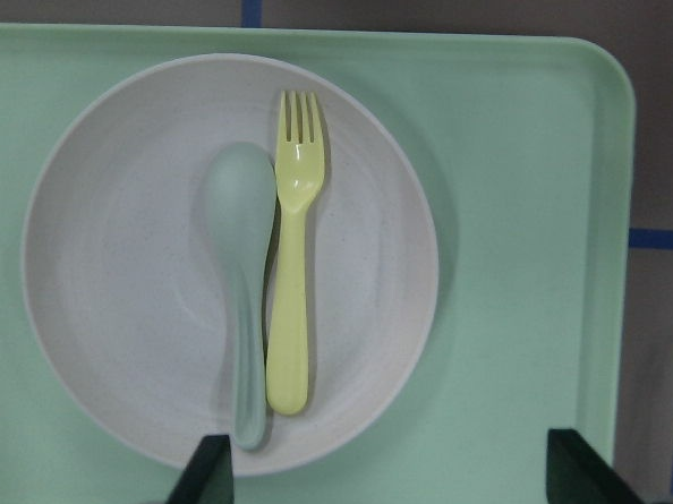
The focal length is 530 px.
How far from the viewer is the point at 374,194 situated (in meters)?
0.264

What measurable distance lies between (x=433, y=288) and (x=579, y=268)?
84 millimetres

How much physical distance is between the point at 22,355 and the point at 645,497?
34.3cm

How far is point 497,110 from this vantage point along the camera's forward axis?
0.265m

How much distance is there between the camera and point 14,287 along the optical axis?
284 mm

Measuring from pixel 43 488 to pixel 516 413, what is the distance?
0.853 feet

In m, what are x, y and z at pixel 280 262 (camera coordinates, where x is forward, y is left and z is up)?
(0.264, 0.028, -0.005)

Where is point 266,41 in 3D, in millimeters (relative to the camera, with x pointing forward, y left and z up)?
(267, 35, 107)

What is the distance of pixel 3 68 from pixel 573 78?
292 millimetres

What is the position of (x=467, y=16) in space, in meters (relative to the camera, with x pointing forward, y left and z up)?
(0.261, -0.065, 0.117)

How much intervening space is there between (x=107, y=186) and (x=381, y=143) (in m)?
0.140

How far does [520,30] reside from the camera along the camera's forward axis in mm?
260

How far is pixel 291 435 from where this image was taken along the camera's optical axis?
0.278 m

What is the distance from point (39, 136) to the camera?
0.910 feet

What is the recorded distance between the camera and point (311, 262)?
27.3cm

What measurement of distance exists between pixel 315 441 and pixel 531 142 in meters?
0.189

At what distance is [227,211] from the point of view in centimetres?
27.0

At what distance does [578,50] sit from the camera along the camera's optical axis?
0.256 m
